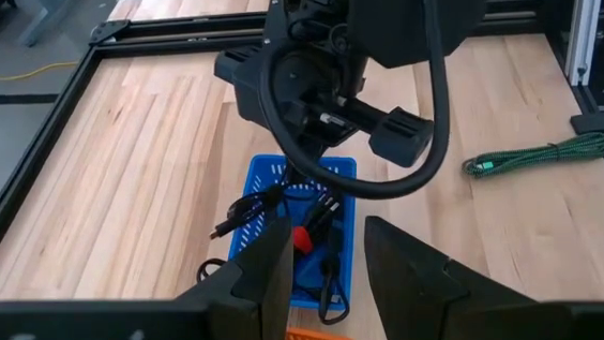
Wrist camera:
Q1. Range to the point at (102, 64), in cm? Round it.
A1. 60 cm

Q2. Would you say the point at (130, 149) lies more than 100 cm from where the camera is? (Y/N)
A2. N

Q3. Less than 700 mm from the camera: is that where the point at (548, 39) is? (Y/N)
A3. Y

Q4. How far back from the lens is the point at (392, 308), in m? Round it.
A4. 0.08 m

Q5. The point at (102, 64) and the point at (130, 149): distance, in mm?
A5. 221 mm

